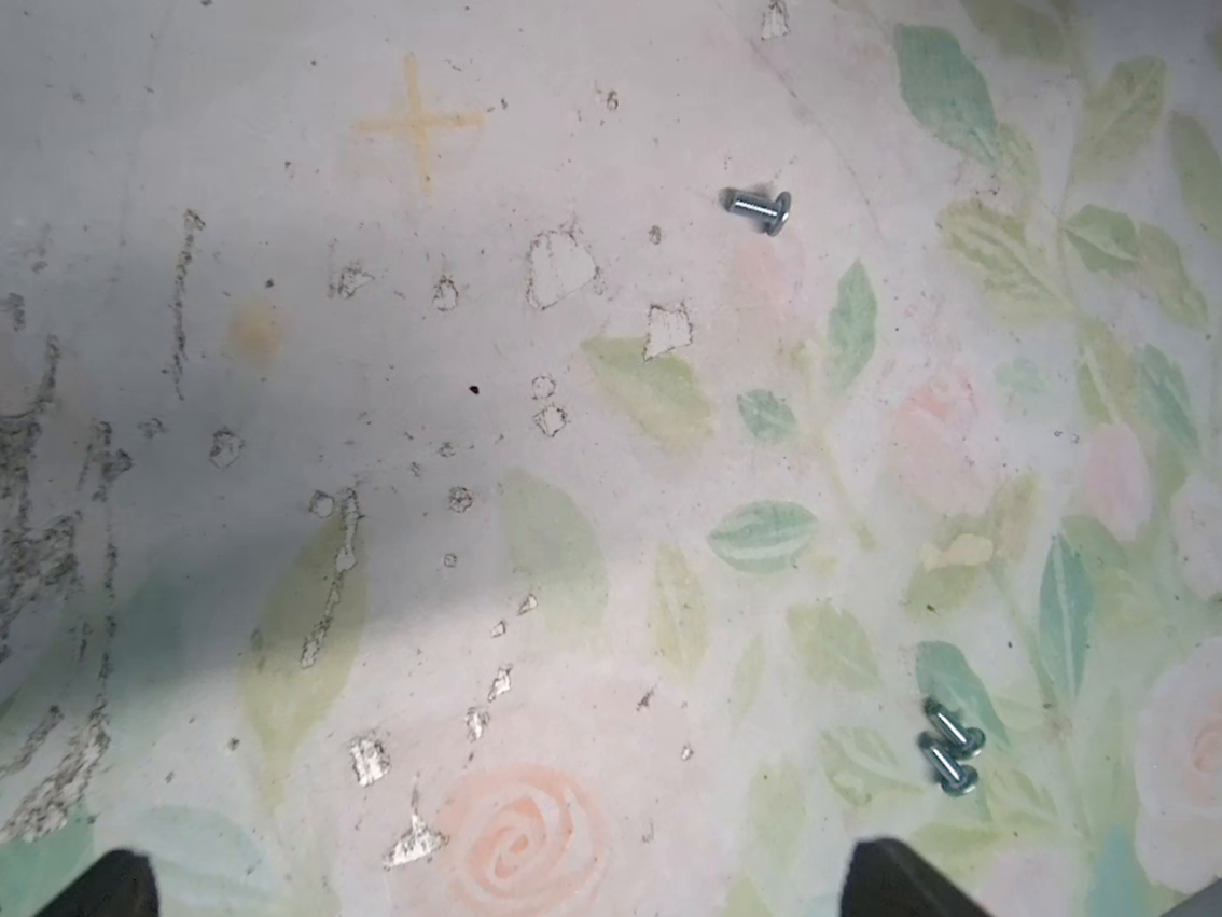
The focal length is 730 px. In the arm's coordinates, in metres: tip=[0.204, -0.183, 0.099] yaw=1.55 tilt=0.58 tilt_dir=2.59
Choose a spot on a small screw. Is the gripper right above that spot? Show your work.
Small screw: pixel (745, 203)
Where the gripper would land: (392, 662)
Gap right in the picture ≈ 0.099 m
Gap up in the picture ≈ 0.114 m
Picture right, in the arm's axes = (cos(yaw), sin(yaw)) = (cos(1.55), sin(1.55)) = (0.021, 1.000)
Picture up, in the arm's axes = (-sin(yaw), cos(yaw)) = (-1.000, 0.021)
Move = gap right × picture right + gap up × picture up = 0.099 × (0.021, 1.000) + 0.114 × (-1.000, 0.021) = (-0.112, 0.101) m
Goal = tip + move = (0.204, -0.183) + (-0.112, 0.101) = (0.092, -0.082) m
Distance to move = √((-0.112)² + 0.101²) = 0.151 m
Lined up (within 0.02 m)? 0.151 ≥ 0.02, so no
